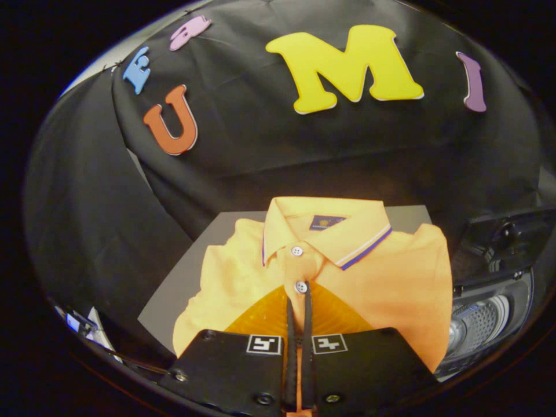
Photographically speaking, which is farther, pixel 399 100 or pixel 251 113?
pixel 251 113

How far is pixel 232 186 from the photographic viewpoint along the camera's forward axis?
2.268 ft

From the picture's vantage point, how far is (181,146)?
0.605m

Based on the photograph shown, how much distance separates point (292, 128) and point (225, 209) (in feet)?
1.599

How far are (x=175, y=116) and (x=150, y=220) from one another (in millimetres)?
614

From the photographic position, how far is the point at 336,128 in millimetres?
439

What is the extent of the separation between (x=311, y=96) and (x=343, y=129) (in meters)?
0.134

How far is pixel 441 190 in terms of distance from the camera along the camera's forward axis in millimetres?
476

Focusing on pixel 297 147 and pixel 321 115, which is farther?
pixel 297 147

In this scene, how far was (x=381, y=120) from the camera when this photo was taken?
381mm

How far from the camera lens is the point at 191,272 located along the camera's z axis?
24.9 centimetres

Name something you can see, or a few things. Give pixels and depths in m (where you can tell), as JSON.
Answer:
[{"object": "washing machine", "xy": [505, 336]}, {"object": "orange polo shirt", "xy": [389, 278]}, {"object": "perforated metal drum", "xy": [480, 324]}, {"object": "grey board", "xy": [169, 296], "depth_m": 0.219}]

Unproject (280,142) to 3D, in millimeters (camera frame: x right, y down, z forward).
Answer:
(3, -220, 515)

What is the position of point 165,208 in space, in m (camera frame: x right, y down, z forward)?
(-0.619, 0.000, 0.888)

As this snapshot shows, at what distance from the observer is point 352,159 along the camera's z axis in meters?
0.496

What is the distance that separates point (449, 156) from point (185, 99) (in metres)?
0.901

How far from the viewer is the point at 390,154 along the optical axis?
0.448 metres

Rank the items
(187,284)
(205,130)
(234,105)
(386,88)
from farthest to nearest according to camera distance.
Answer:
(205,130) → (234,105) → (386,88) → (187,284)
